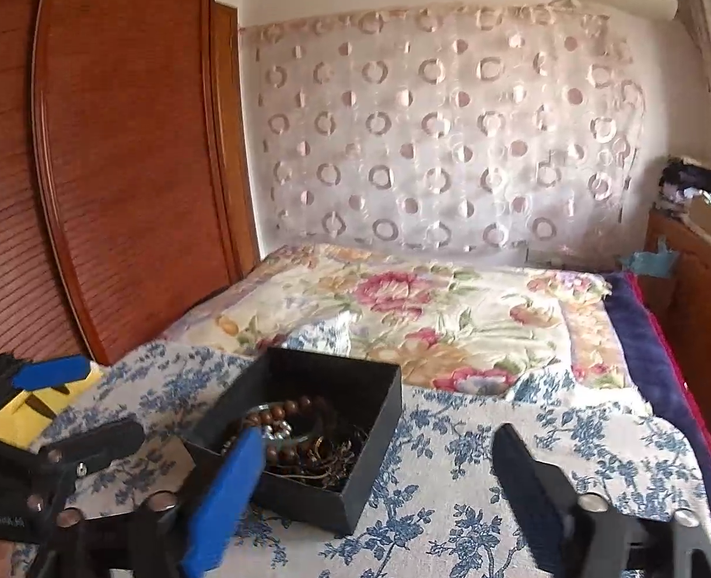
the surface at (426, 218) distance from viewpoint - 206.5 cm
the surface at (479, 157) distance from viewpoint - 182.0 cm
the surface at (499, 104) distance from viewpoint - 165.2 cm
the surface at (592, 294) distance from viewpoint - 107.1 cm
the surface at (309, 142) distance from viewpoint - 208.9 cm
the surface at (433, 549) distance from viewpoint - 18.1 cm
